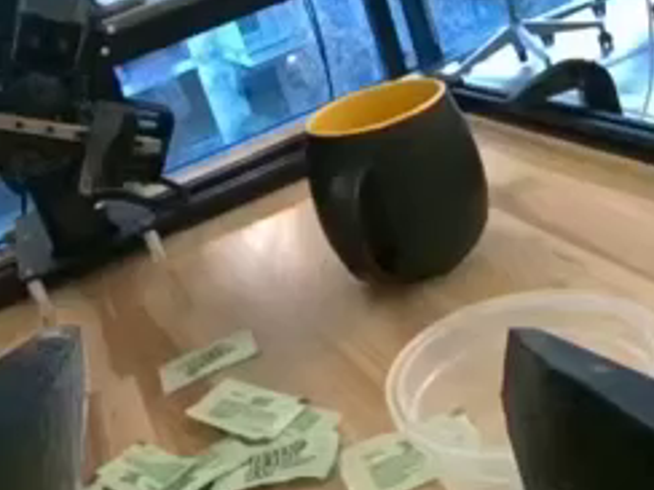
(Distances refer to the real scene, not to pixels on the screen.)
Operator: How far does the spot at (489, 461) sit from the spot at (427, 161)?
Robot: Approximately 22.6 centimeters.
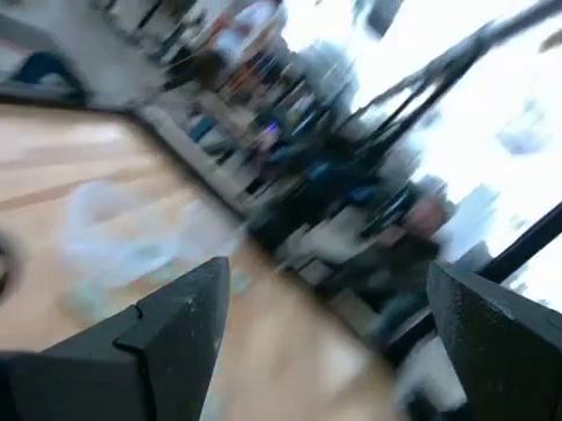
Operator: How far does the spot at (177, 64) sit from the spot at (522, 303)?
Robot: Approximately 433.2 centimeters.
